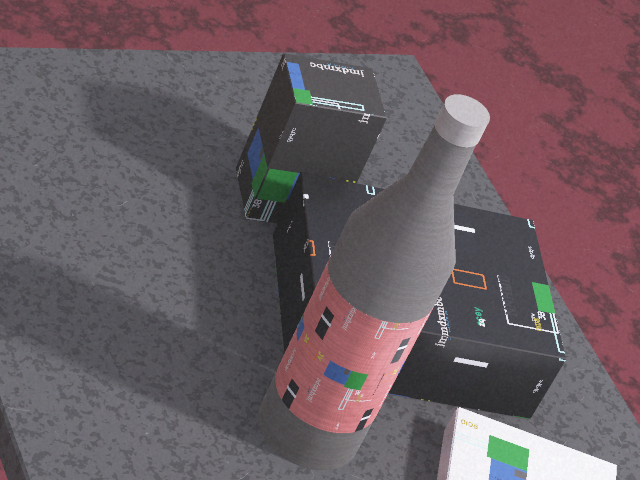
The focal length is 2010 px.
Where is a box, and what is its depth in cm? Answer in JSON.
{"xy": [308, 131], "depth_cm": 151.8}
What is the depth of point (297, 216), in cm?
151.1
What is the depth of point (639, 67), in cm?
378.8
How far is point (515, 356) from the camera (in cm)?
146.5
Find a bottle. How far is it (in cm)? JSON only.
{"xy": [371, 302], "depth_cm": 129.8}
